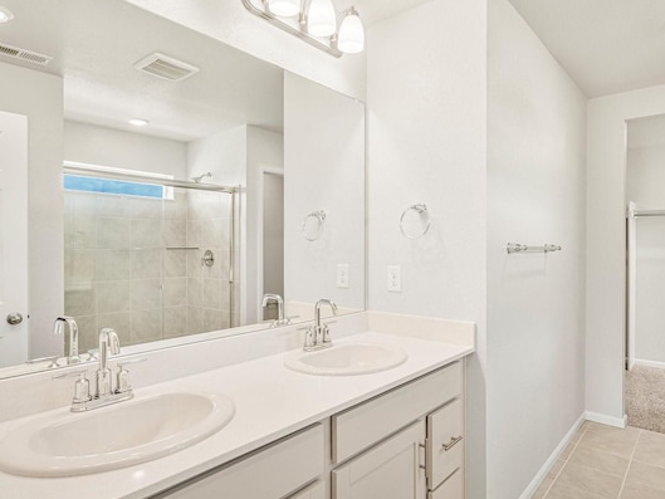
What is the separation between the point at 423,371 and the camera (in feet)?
4.82

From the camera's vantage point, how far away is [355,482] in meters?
1.21

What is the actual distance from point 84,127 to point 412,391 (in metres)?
1.31

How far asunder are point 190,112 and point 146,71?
0.18 meters

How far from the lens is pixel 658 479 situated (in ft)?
7.50

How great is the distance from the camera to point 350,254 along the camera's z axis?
6.92ft

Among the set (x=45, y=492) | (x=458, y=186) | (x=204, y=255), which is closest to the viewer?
(x=45, y=492)

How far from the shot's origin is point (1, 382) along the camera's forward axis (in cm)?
104

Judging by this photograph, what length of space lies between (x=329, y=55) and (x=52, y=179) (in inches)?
50.4

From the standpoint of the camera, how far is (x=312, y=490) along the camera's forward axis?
108cm

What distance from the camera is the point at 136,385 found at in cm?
126

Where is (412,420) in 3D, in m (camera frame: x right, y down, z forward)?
(0.28, 0.59, 1.46)

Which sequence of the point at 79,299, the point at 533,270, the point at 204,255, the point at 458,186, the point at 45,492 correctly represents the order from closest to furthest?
the point at 45,492, the point at 79,299, the point at 204,255, the point at 458,186, the point at 533,270

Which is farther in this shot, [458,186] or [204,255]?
[458,186]

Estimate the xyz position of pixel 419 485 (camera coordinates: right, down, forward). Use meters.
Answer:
(0.30, 0.82, 1.46)

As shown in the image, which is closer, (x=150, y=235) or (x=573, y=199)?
(x=150, y=235)

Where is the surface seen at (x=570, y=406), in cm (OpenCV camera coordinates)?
(157, 104, 278)

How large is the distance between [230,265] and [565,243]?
7.14ft

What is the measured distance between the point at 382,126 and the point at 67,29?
1333 millimetres

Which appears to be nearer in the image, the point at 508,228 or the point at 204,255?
the point at 204,255

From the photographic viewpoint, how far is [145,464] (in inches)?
32.2

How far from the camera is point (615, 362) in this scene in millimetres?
3011

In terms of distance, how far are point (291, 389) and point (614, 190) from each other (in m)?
2.85
